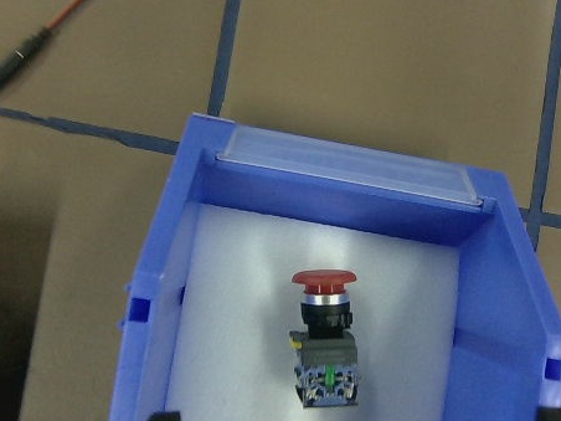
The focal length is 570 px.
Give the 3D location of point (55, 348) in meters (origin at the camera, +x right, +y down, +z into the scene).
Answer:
(-0.144, 0.089, 0.378)

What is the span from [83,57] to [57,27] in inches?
1.03

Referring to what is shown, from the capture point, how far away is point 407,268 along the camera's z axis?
14.43 inches

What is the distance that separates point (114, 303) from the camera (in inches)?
15.04

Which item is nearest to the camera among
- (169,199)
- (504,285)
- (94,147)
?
(169,199)

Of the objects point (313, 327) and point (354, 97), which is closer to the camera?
point (313, 327)

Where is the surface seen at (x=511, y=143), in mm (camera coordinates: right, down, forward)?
(166, -48, 403)

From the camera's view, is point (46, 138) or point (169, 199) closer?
point (169, 199)

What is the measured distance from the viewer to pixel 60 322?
37.9 centimetres

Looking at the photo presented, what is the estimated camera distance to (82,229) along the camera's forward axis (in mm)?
385

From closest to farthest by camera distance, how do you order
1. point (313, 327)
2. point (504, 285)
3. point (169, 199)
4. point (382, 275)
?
point (169, 199)
point (504, 285)
point (313, 327)
point (382, 275)

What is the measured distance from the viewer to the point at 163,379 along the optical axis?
1.050 ft

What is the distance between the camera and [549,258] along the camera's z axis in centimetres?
39.7

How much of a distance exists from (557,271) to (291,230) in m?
0.196

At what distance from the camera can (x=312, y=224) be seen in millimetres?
366

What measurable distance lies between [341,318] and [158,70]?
207 millimetres

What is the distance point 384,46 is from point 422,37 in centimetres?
2.9

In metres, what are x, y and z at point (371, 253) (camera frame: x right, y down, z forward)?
(0.059, 0.028, 0.366)

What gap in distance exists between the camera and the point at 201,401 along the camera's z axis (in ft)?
1.157

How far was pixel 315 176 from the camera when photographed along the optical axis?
33.0cm

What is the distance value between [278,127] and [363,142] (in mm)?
60

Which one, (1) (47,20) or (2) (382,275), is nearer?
(2) (382,275)

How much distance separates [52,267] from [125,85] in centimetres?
12.9
